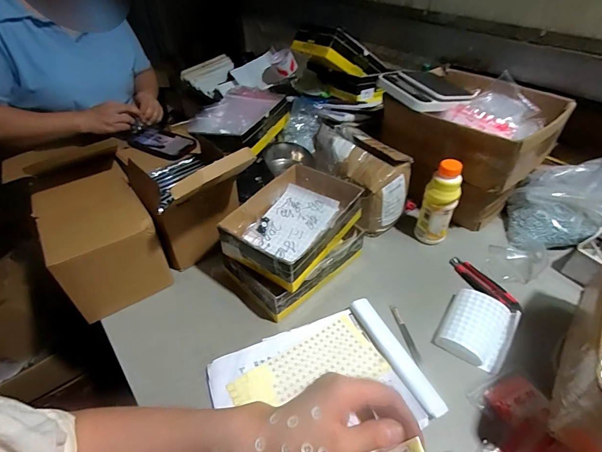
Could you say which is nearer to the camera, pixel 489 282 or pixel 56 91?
pixel 489 282

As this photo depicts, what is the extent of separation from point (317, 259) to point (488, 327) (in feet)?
1.031

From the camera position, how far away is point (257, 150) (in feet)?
2.809

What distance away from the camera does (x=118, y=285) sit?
2.014ft

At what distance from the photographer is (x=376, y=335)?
59.6 centimetres

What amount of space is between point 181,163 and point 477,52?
28.97 inches

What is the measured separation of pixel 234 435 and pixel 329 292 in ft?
1.327

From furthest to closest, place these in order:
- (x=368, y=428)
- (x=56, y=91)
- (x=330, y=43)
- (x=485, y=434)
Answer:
(x=330, y=43)
(x=56, y=91)
(x=485, y=434)
(x=368, y=428)

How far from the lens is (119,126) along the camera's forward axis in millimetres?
792

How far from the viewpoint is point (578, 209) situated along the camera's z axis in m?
0.726

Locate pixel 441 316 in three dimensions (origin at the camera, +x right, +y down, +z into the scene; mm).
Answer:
(257, 166, 639)

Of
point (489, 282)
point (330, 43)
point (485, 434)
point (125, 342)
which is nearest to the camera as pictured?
point (485, 434)

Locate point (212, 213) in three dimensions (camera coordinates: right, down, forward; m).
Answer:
(-0.177, -0.024, 0.683)

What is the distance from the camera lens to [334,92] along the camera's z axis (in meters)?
1.027

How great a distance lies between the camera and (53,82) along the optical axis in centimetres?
74.3

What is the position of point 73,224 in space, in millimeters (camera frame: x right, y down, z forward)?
(-389, -2, 573)

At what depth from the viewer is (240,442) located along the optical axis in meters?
0.294

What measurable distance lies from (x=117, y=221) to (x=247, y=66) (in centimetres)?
97.0

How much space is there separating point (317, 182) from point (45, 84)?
2.071ft

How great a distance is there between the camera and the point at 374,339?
23.39 inches

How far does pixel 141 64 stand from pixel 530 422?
1.209m

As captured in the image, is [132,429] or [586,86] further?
[586,86]
